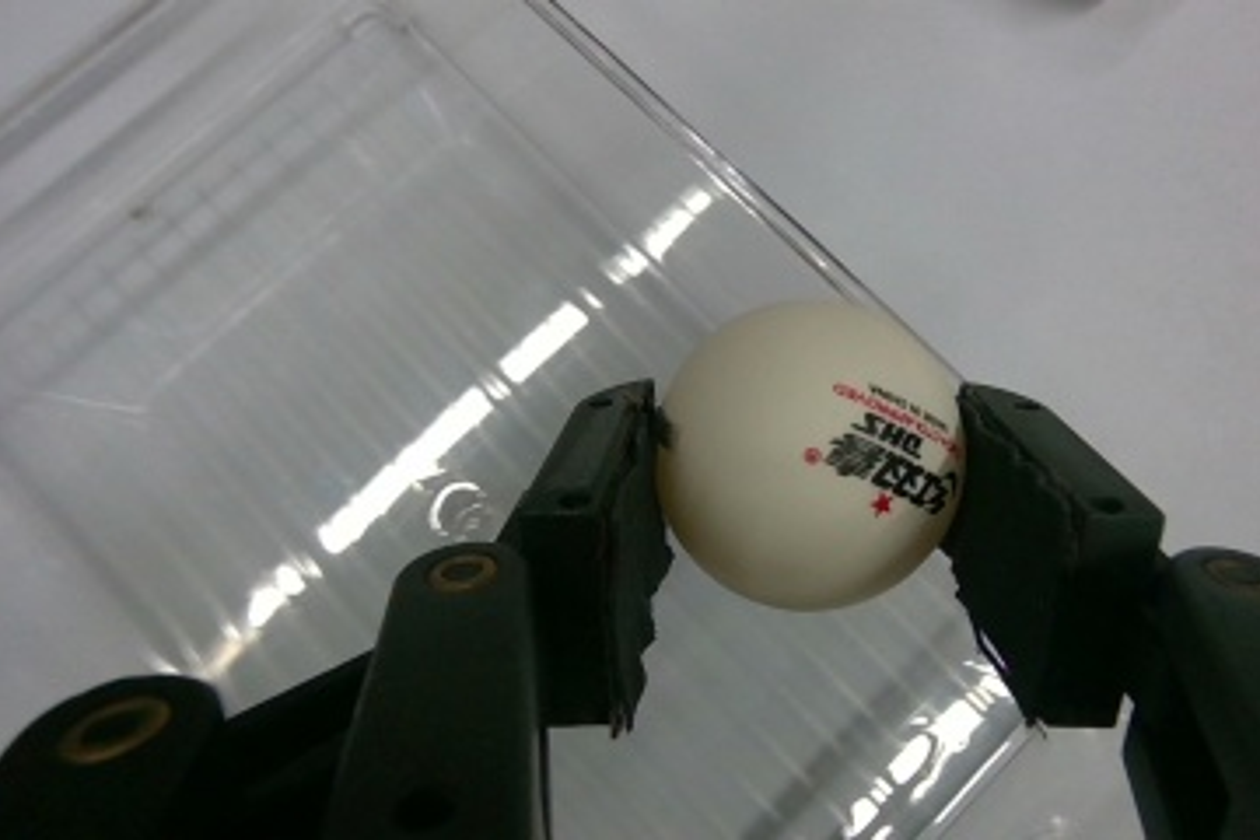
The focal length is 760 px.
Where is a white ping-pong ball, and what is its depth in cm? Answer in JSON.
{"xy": [810, 449], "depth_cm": 8.6}
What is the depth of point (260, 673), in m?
0.18
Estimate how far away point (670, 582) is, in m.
0.18
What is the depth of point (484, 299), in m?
0.19
